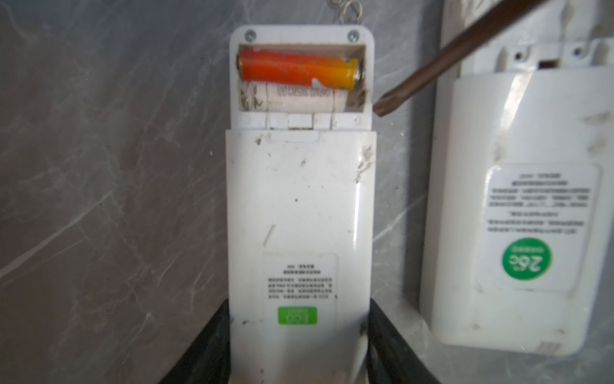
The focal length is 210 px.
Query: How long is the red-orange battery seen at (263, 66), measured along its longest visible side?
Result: Approx. 1.7 inches.
